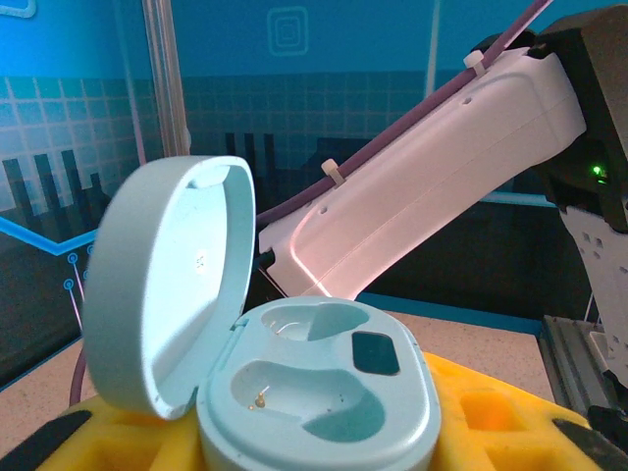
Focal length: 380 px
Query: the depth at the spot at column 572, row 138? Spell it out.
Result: twenty centimetres
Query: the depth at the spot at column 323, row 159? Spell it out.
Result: seventy-one centimetres
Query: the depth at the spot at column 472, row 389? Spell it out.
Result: seven centimetres
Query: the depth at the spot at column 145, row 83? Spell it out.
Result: seventy-three centimetres
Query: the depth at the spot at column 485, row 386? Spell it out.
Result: seven centimetres
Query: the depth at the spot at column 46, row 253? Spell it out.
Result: fifty-eight centimetres
